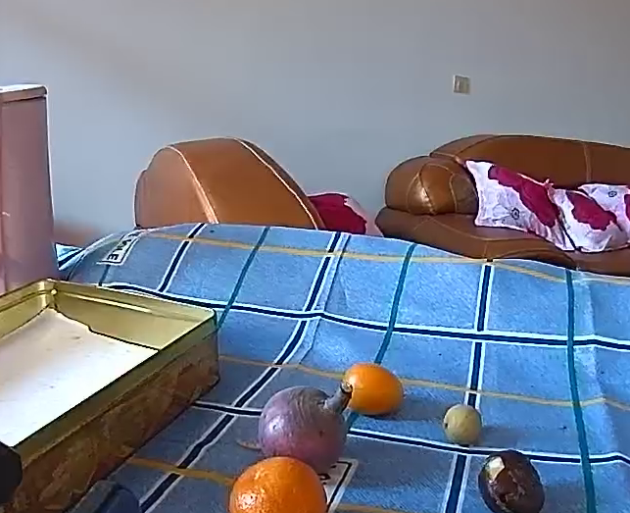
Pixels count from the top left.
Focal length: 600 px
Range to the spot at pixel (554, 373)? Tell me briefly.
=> Estimated at 44 centimetres.
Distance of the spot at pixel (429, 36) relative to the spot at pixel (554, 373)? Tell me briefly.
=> Approximately 275 centimetres.
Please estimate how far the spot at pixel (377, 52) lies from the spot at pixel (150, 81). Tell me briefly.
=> Around 109 centimetres.
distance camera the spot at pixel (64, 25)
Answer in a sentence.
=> The camera is 231 centimetres from the spot at pixel (64, 25).
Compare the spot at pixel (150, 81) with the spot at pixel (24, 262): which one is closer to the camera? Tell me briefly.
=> Going with the spot at pixel (24, 262).
